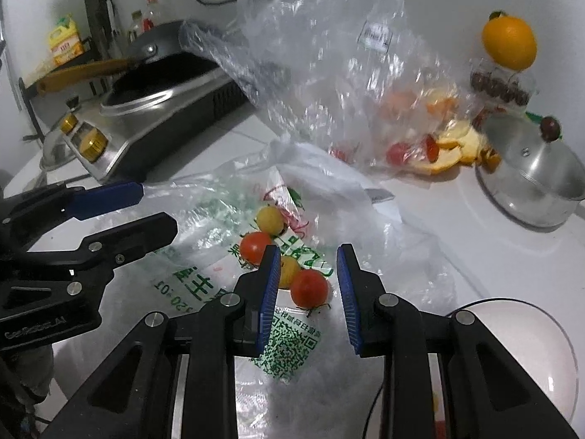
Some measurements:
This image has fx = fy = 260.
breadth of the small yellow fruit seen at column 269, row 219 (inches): 0.9
